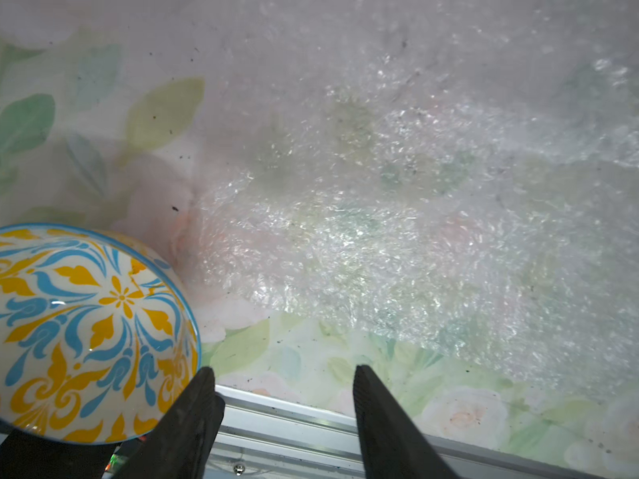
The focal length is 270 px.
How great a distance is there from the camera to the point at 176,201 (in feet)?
0.511

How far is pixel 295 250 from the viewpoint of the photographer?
177 mm

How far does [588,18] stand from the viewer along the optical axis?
0.157 m

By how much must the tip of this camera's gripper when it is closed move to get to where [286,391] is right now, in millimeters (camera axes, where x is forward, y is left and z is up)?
(121, 16, -66)

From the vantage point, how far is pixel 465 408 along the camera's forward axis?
0.802 feet

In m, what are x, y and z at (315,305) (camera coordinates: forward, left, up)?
(0.193, 0.004, -0.044)

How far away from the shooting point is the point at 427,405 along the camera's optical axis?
239 mm

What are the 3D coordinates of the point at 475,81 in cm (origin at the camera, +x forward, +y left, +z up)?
(15.9, -8.5, 8.3)

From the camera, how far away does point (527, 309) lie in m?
0.217

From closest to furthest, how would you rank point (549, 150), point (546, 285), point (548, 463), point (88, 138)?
point (88, 138) → point (549, 150) → point (546, 285) → point (548, 463)

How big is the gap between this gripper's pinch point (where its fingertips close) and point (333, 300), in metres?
0.100

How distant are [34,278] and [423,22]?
0.238 m

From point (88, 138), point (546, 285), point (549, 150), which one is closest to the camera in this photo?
point (88, 138)

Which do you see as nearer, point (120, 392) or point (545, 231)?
point (120, 392)

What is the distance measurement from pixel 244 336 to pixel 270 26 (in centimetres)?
18.4

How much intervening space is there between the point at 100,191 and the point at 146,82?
0.220ft

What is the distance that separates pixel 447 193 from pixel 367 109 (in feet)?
0.236

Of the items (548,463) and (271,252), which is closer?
(271,252)

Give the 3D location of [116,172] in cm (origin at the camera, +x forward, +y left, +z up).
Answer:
(14.6, 12.1, 3.8)

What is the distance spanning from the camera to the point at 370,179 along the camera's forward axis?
0.168 meters

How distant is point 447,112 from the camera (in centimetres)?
16.2

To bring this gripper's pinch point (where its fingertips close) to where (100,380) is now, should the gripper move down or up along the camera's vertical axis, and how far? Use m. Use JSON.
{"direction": "down", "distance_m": 0.027}

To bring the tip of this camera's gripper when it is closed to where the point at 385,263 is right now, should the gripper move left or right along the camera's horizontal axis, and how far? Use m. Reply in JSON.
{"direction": "right", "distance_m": 0.055}

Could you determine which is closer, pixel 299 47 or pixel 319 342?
pixel 299 47

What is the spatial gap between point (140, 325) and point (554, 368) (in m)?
0.312

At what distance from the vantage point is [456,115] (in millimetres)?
163

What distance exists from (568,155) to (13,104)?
0.325 meters
